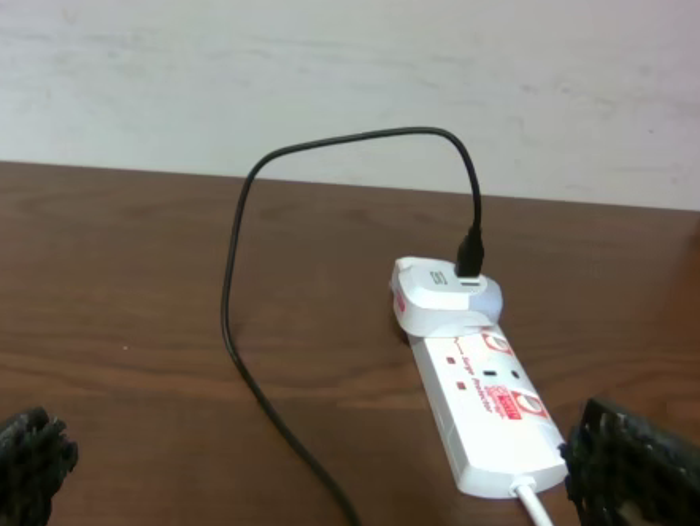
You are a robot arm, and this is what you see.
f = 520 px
As seen in the photo, which lies farther from the camera: the spot at (191, 380) or the spot at (323, 321)?
Answer:
The spot at (323, 321) is deeper.
Would the spot at (562, 429) be farther from the viewpoint than the spot at (503, 290)? Answer yes or no.
Answer:
no
Estimate how far from the lens the spot at (684, 32) is.
Answer:
That's 0.588 metres.
what depth is the spot at (200, 51) at
Answer:
Maybe 0.535 metres.
Give the depth of the spot at (111, 380) relative to the camera.
Answer:
Maybe 0.312 metres.
How far is the spot at (111, 380) from the spot at (200, 51)?
Answer:
About 0.372 metres apart.
How far is the spot at (191, 380) located from the spot at (503, 290)?
Answer:
My estimate is 0.277 metres.
